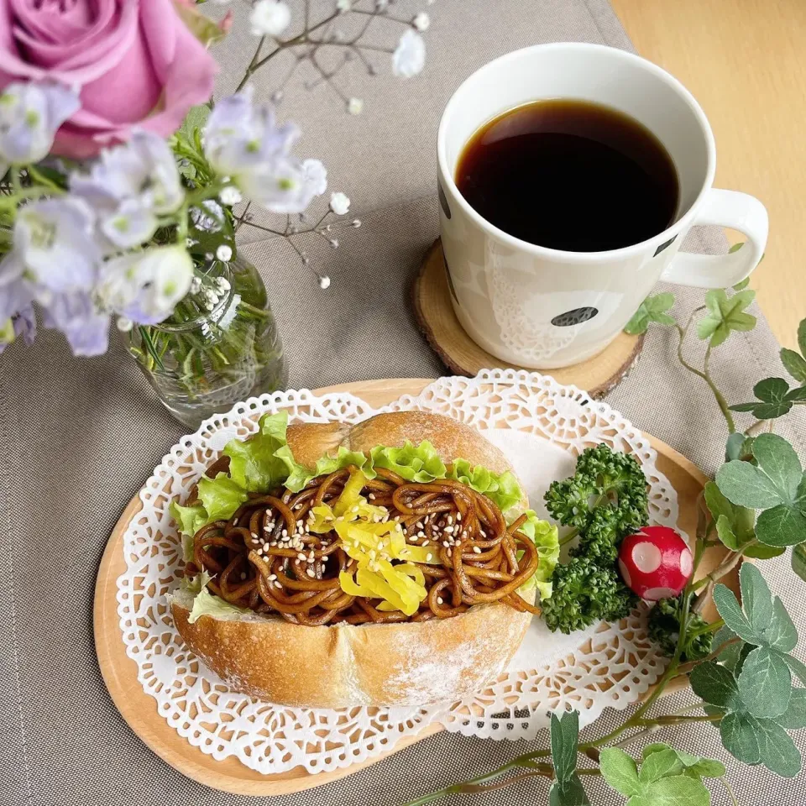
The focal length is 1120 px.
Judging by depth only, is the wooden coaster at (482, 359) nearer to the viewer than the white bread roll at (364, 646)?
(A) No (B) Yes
A
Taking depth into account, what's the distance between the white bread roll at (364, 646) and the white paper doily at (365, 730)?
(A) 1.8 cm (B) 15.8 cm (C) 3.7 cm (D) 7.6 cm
C
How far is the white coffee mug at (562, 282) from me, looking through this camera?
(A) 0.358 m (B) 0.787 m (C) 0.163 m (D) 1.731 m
A
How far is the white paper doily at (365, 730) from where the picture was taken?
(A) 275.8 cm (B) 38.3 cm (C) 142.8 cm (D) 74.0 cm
B
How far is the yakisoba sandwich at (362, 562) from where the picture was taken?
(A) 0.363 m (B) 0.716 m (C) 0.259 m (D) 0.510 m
A
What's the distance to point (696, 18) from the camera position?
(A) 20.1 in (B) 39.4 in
A
